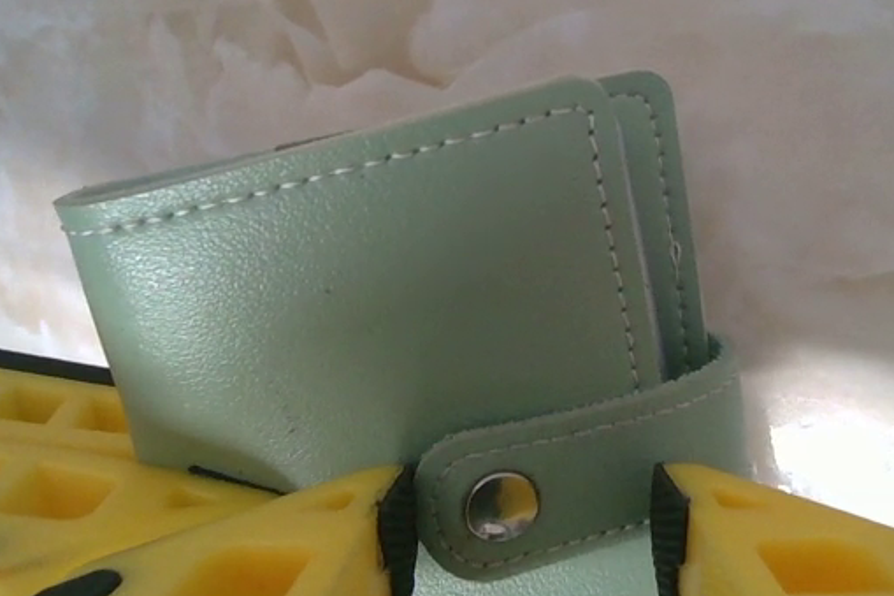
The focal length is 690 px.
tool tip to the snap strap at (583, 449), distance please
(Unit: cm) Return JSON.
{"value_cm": 1}
